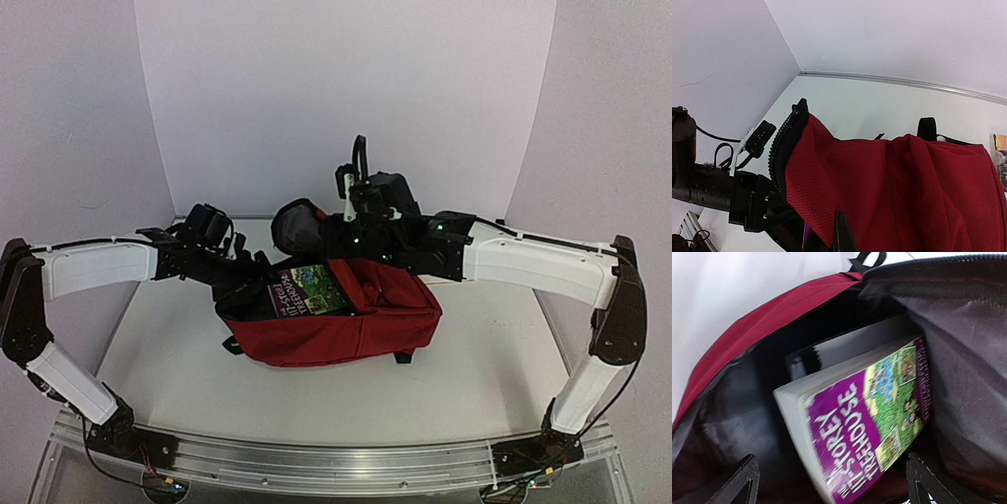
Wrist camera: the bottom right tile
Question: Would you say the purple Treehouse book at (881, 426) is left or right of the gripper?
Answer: right

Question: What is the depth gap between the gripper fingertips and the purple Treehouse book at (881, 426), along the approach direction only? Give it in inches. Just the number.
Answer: 2.2

